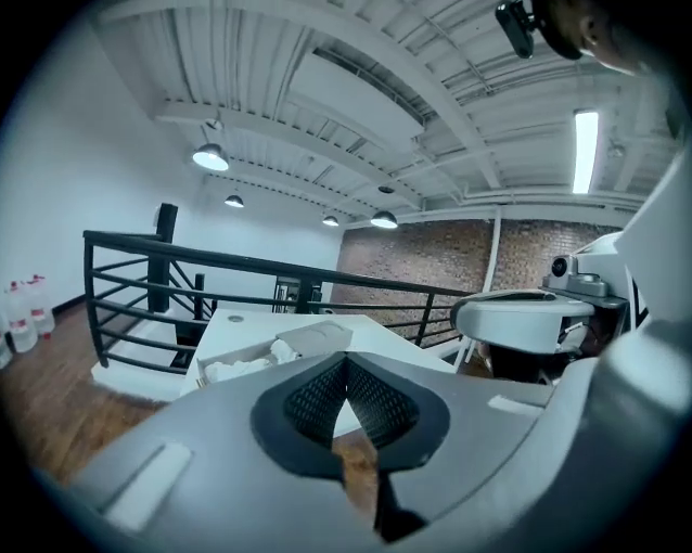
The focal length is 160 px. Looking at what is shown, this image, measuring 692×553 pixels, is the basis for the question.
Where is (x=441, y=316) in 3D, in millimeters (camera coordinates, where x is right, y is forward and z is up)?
(2085, 3217, -866)

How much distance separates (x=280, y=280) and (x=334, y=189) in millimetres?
4218

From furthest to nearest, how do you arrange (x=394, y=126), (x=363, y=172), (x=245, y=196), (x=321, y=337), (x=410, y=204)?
(x=245, y=196) → (x=410, y=204) → (x=363, y=172) → (x=394, y=126) → (x=321, y=337)

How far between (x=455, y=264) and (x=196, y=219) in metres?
7.775

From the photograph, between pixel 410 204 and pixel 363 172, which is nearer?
pixel 363 172

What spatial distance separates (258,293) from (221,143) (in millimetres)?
4813

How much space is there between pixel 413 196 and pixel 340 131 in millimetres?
2360

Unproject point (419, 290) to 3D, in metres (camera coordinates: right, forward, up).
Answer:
(0.734, 1.558, -0.137)

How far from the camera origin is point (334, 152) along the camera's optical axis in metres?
2.511

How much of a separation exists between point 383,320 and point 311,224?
4.637 metres

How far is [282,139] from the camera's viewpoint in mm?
2073

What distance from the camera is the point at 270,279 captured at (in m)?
5.885

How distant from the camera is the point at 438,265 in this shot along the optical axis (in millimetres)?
3415

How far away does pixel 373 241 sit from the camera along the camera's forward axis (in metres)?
5.544

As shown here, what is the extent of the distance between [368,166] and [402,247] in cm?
235.8

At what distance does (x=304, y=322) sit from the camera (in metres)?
0.733

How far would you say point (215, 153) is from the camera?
4.640 feet

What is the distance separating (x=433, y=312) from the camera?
134.87 inches

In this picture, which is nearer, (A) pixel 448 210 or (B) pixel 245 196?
(A) pixel 448 210

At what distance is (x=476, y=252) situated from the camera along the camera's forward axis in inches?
105.90

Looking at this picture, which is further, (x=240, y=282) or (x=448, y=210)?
(x=240, y=282)

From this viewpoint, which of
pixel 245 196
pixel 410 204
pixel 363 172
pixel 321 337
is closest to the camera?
pixel 321 337

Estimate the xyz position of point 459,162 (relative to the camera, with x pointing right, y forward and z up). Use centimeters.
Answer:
(186.4, 203.9, 188.2)
